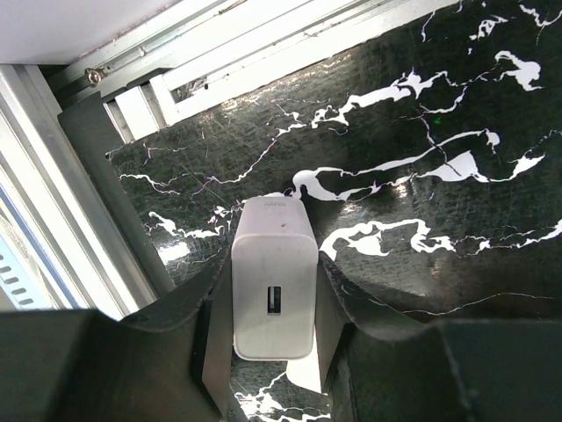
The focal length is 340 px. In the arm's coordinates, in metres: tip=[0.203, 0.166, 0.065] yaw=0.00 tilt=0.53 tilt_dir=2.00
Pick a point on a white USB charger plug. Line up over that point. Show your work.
White USB charger plug: pixel (274, 290)
Spot straight below the gripper: (277, 258)
Error right in the image ≈ 0.004 m
Error up in the image ≈ -0.001 m
Image right, in the arm's axes = (cos(yaw), sin(yaw)) = (cos(0.00), sin(0.00)) = (1.000, 0.000)
Image up, in the arm's axes = (-sin(yaw), cos(yaw)) = (0.000, 1.000)
Move = error right * image right + error up * image up = 0.004 * (1.000, 0.000) + (-0.001) * (0.000, 1.000) = (0.004, -0.001) m
Target = tip + move = (0.203, 0.166) + (0.004, -0.001) = (0.207, 0.165) m
Length of the move = sqrt(0.004^2 + (-0.001)^2) = 0.004 m
Lined up already (within 0.02 m)? 0.004 < 0.02, so yes
